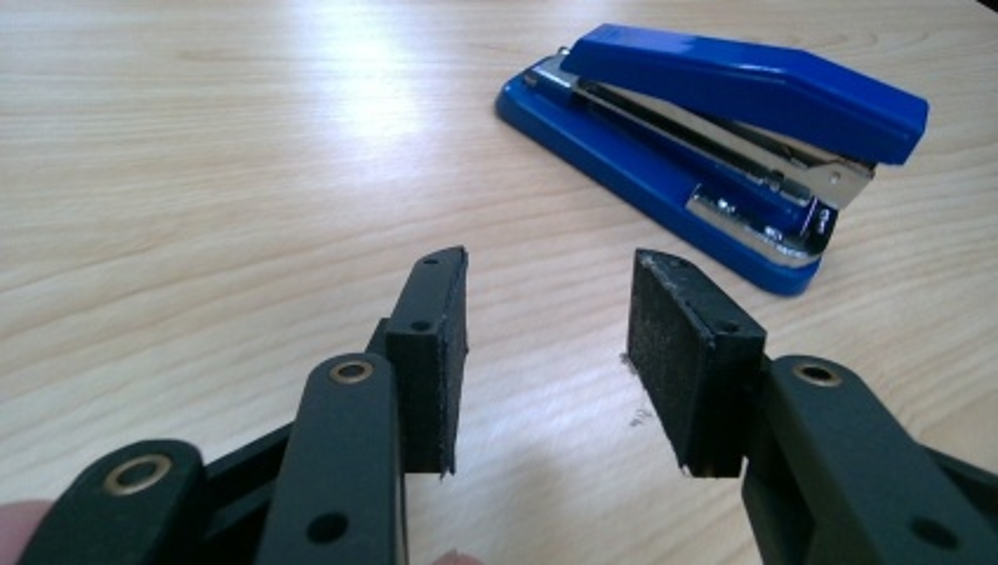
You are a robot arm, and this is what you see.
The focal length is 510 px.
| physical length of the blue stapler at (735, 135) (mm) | 105 |
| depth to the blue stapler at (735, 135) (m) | 0.174 |
